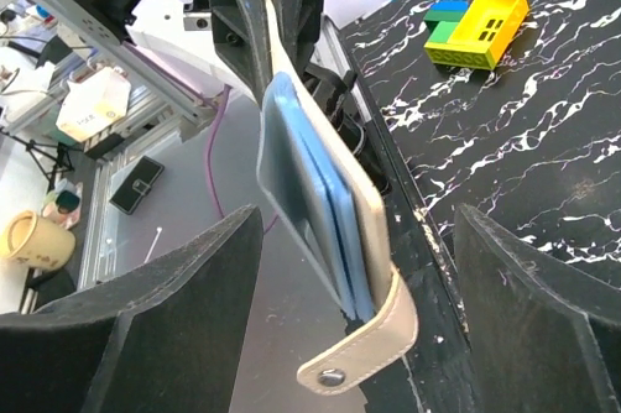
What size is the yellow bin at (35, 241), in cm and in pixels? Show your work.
Real size ~ 32.2 cm
Edge pixels: (5, 229), (67, 260)
Size in pixels = sqrt((67 - 5)**2 + (260 - 229)**2) = 69 px
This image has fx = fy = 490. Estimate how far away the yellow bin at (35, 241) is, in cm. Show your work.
Depth = focal length * real size / size in pixels = 490 * 32.2 / 69 = 228.7 cm
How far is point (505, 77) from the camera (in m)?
0.60
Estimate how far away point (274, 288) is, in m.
0.60
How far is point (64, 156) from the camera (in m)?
2.87
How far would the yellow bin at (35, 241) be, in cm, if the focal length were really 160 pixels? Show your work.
Depth = focal length * real size / size in pixels = 160 * 32.2 / 69 = 74.7 cm
